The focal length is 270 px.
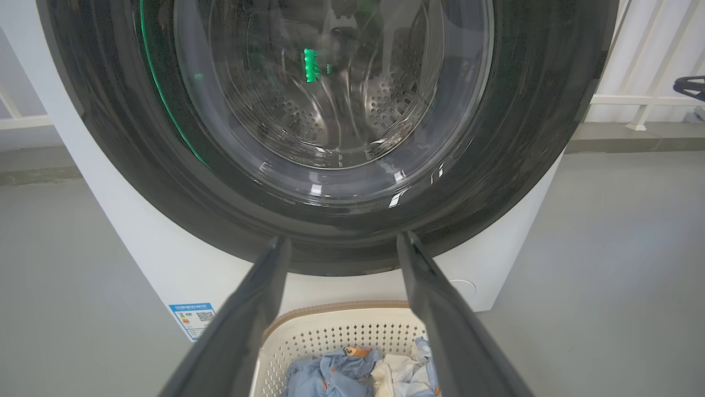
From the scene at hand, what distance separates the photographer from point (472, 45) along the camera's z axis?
10.49 inches

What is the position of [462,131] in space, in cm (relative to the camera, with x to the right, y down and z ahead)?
(12.4, -6.9, 30.6)

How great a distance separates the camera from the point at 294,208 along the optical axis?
33.1cm

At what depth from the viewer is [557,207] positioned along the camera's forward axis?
2.856 ft

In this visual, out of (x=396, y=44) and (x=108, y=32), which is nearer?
(x=108, y=32)

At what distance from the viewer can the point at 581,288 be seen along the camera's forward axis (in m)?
0.597

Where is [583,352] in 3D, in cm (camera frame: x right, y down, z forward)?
(42.2, 28.9, 47.7)

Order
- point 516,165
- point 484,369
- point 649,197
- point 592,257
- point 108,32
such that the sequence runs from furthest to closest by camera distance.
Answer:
point 649,197, point 592,257, point 516,165, point 108,32, point 484,369

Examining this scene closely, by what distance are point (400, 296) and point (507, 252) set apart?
0.617 feet

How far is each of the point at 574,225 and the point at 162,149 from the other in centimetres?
100.2

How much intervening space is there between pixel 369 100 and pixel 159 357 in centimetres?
57.6

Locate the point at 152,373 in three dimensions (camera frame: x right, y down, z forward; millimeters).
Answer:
(-348, 314, 458)

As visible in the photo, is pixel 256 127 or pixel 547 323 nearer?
pixel 256 127

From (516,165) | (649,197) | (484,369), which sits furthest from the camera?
(649,197)

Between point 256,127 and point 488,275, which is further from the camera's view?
point 488,275

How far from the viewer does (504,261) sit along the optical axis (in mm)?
449

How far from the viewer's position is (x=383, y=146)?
1.165 feet

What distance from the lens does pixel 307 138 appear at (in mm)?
343

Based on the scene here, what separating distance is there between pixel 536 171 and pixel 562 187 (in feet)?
2.949

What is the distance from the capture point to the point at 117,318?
549 millimetres

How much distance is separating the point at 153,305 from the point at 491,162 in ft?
2.292

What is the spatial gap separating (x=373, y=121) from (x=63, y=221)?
1.104 meters

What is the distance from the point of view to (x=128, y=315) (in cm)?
55.7
